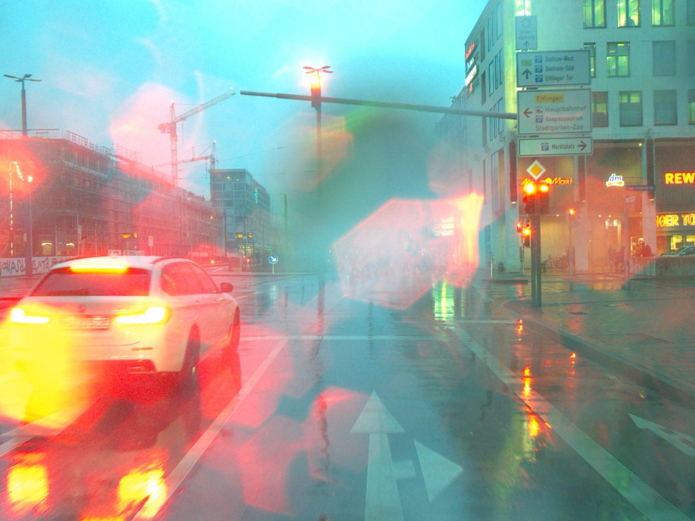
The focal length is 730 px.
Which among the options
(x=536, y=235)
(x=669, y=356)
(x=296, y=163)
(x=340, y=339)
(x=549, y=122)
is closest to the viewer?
(x=669, y=356)

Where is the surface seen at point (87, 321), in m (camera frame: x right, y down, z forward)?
(-2.71, 0.60, 7.81)

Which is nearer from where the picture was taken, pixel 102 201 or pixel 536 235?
pixel 102 201

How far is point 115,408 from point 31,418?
0.89 m

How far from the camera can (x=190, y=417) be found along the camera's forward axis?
782cm

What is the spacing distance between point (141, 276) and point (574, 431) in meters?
4.65

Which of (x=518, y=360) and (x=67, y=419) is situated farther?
(x=518, y=360)

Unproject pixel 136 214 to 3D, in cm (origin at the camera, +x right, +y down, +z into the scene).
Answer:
(-220, -46, 778)

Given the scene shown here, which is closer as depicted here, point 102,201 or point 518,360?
point 102,201

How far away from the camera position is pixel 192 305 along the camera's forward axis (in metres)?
8.76

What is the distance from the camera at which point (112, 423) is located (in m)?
7.63

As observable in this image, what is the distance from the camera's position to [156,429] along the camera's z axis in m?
7.75

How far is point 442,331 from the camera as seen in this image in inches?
2607

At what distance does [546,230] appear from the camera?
2368 inches

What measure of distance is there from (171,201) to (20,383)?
2348 millimetres

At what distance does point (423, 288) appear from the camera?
66.5 metres

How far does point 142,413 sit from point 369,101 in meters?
13.9

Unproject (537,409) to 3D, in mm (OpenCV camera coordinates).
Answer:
(1893, 1414, 7233)

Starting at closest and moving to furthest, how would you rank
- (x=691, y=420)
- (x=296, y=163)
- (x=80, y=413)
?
(x=691, y=420)
(x=80, y=413)
(x=296, y=163)

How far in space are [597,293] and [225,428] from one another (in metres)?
15.1

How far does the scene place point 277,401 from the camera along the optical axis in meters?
7.85

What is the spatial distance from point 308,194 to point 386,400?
1666 inches

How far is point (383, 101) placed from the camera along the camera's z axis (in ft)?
66.7
